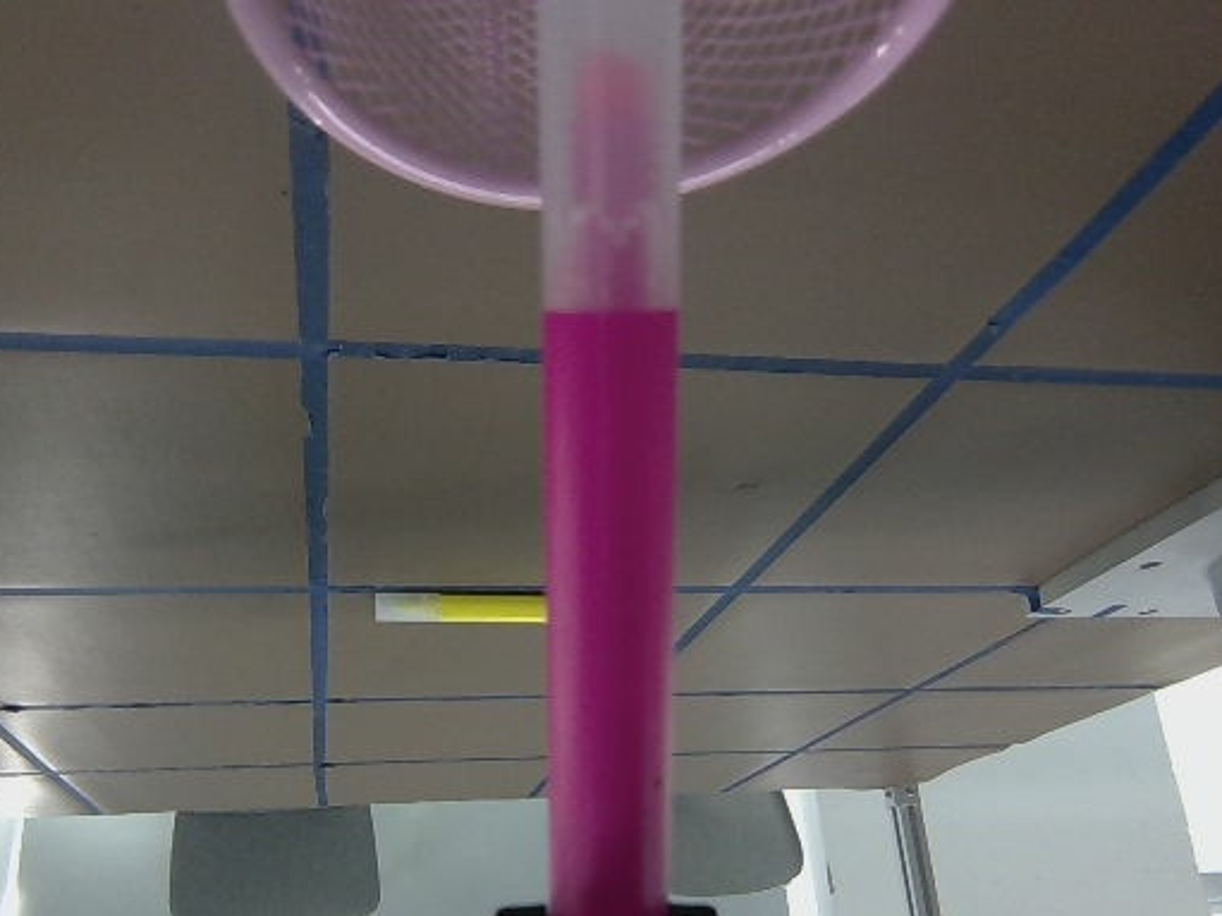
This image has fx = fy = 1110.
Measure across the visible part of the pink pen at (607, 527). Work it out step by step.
Physical size: about 1.4 cm
Opposite edges: (549, 527), (673, 528)
Apparent size = sqrt((673 - 549)^2 + (528 - 527)^2) = 124 px
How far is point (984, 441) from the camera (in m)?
0.480
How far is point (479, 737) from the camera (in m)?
0.973
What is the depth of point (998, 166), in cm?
31.5
